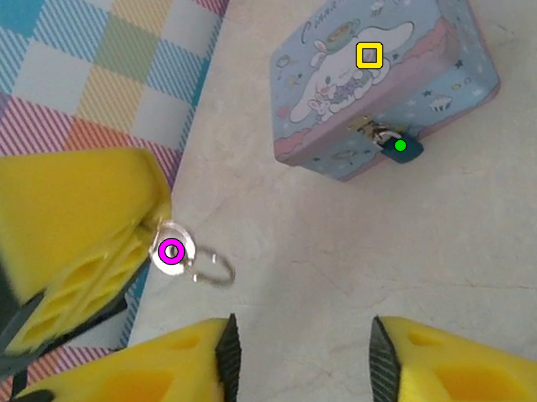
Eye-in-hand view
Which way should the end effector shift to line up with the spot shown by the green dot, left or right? It's right for the spot shown by the green dot.
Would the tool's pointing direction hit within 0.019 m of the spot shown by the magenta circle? no
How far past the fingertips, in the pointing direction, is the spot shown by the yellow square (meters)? 0.269 m more.
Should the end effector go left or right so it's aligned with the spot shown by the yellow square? Right, no doubt.
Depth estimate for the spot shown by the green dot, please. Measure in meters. I'd estimate 0.353 m.
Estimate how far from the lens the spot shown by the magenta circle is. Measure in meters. That's 0.122 m.
